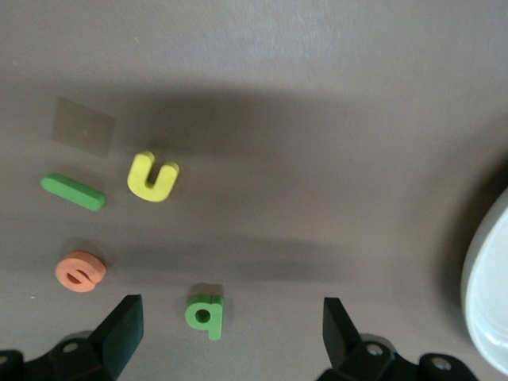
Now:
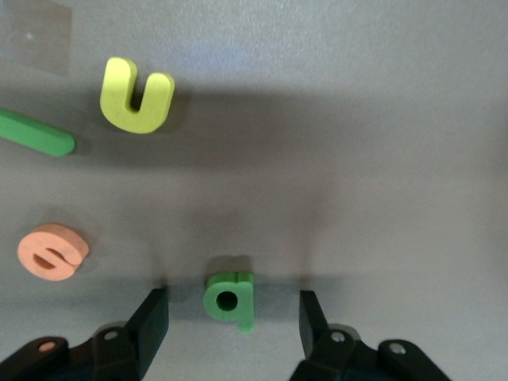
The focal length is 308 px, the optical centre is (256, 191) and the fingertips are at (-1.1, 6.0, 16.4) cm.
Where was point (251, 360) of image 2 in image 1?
[217, 360]
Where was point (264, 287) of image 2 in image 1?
[231, 308]
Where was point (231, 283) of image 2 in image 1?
[206, 304]
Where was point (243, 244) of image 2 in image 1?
[219, 276]
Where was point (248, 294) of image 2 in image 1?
[218, 312]
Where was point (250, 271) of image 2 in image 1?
[221, 296]
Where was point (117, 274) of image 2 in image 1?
[124, 290]
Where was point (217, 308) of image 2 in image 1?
[195, 320]
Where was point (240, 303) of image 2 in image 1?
[212, 318]
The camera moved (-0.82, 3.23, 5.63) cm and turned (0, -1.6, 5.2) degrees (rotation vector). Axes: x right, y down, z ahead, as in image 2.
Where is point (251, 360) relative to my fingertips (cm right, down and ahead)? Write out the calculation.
Match in image 1: (217, 360)
Lens distortion: small
With the camera's turn undone = (217, 360) rotated by (0, 1.6, -5.2) degrees = (241, 362)
Disparity in x = 241 - 251 = -10 px
Pixels from centre = 241 - 256 = -15 px
Depth = (focal length * move right - pixels from centre * move ahead) / disparity = (308 * (-0.82) - (-15) * 5.63) / (-10) = (-252.56 - (-84.45)) / (-10) = -168.11 / (-10) = 16.8 cm
Right of the camera = (x - centre x) * depth / focal length = (251 - 256) * 16.8 / 308 = -0.3 cm
Down from the camera = (y - centre y) * depth / focal length = (360 - 191) * 16.8 / 308 = 9.2 cm
From the fingertips = (right, down, depth) - fingertips = (-0.3, 9.2, 16.8) - (-1.1, 6.0, 16.4) = (0.8, 3.2, 0.4) cm
Would the fingertips close on that exact spot? no
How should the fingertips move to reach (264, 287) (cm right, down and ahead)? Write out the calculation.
Match in image 1: (231, 308)
Lens distortion: small
With the camera's turn undone = (231, 308) rotated by (0, 1.6, -5.2) degrees = (250, 309)
Disparity in y = 309 - 287 = 22 px
Pixels from centre = 309 - 191 = 118 px
Depth = (focal length * move down - pixels from centre * move ahead) / disparity = (308 * 3.23 - 118 * 5.63) / 22 = (994.84 - 664.34) / 22 = 330.5 / 22 = 15.0 cm
Right of the camera = (x - centre x) * depth / focal length = (264 - 256) * 15.0 / 308 = 0.4 cm
Down from the camera = (y - centre y) * depth / focal length = (287 - 191) * 15.0 / 308 = 4.7 cm
From the fingertips = (right, down, depth) - fingertips = (0.4, 4.7, 15.0) - (-1.1, 6.0, 16.4) = (1.5, -1.3, -1.4) cm
Would the fingertips close on that exact spot? maybe
